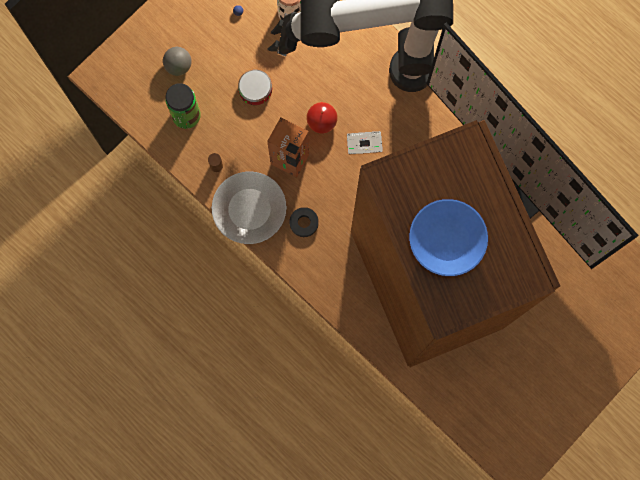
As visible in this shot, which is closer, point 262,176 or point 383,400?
point 262,176

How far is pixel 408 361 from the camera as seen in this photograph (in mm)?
2587

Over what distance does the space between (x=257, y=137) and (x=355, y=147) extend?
0.247 m

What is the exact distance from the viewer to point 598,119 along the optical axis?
3.698 m

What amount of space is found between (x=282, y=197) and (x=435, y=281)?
2.347ft

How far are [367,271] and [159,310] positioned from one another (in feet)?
3.582

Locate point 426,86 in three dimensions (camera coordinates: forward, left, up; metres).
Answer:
(2.777, -0.269, 0.387)

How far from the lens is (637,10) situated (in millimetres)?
3777

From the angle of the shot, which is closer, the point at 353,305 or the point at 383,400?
the point at 353,305

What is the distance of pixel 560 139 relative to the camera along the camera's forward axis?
12.083 feet

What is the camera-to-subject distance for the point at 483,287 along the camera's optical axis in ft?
6.835

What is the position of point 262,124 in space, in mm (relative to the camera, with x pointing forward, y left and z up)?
(2762, 144, 290)

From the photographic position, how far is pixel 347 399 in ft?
11.504

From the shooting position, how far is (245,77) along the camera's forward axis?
9.022 feet

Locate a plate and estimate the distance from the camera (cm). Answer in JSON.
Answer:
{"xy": [249, 207], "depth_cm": 271.5}

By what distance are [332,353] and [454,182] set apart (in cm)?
150.6

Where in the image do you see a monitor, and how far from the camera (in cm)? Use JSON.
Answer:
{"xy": [528, 153], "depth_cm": 241.4}

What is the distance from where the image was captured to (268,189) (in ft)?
8.913

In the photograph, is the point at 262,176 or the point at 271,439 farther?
the point at 271,439
